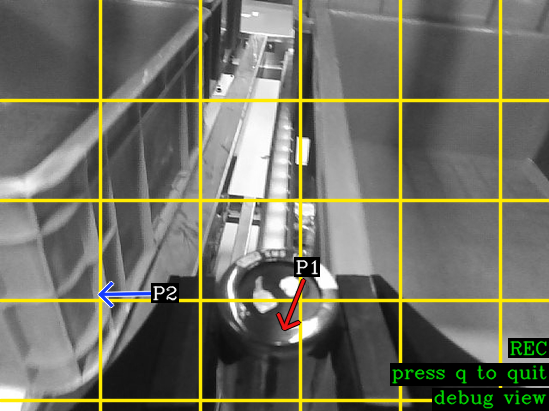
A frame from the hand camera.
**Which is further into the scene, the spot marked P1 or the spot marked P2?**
The spot marked P2

